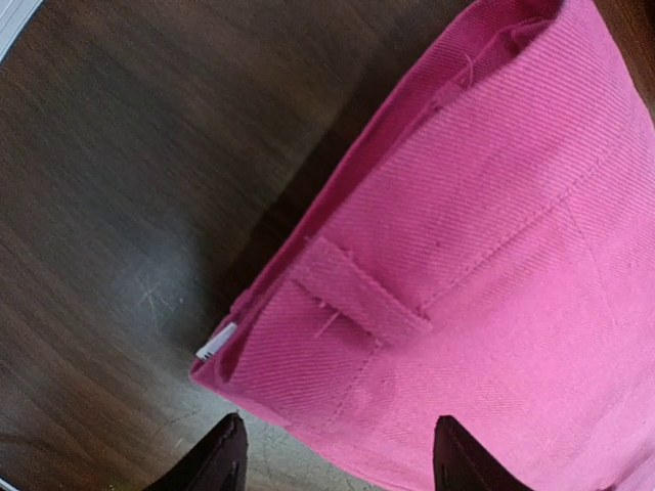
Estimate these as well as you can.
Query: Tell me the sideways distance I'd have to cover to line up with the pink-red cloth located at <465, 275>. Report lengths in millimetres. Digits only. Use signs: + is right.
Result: 33
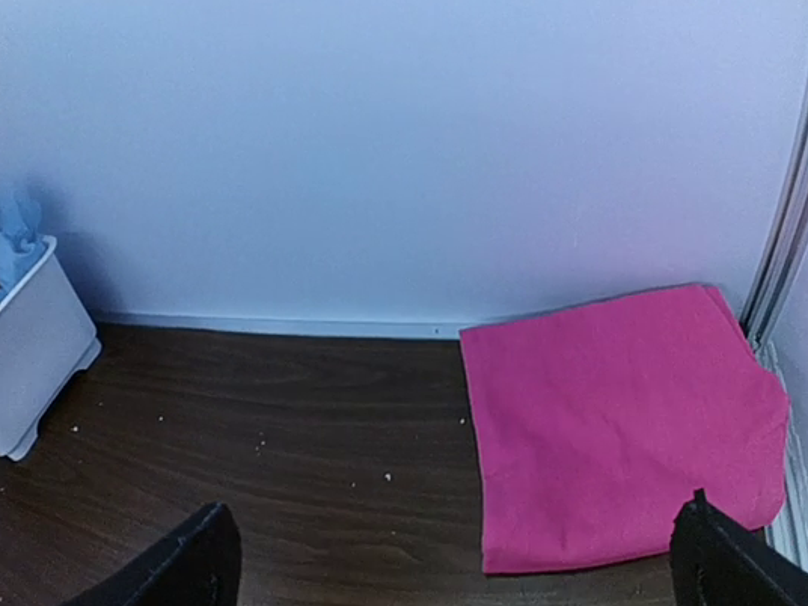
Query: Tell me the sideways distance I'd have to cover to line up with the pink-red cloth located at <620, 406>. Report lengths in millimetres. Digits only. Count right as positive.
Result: 142
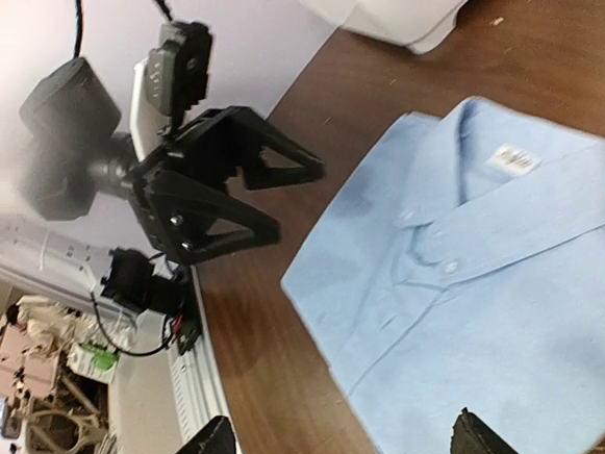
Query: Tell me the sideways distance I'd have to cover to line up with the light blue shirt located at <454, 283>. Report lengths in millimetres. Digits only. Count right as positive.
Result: 68
